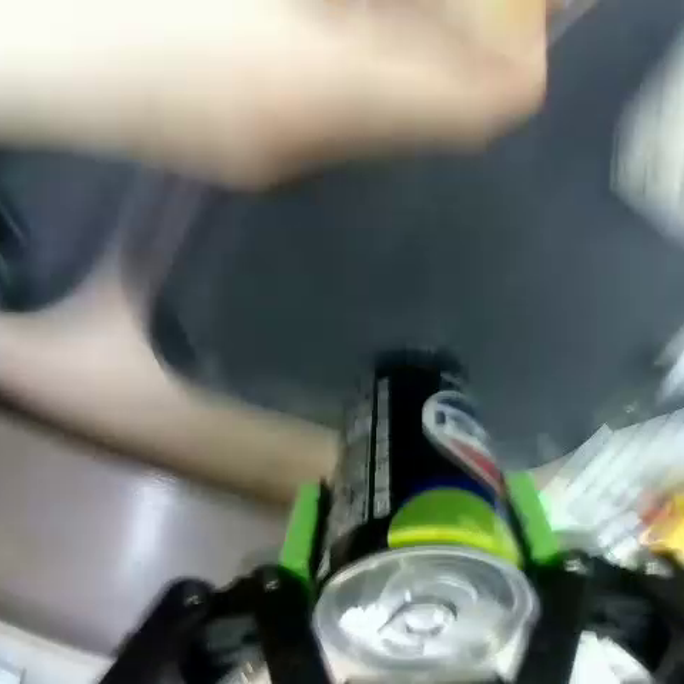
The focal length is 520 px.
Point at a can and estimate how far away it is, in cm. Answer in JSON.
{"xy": [425, 590], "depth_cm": 10.0}
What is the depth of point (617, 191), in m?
0.22
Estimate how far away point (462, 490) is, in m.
0.11
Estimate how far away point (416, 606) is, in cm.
10.2
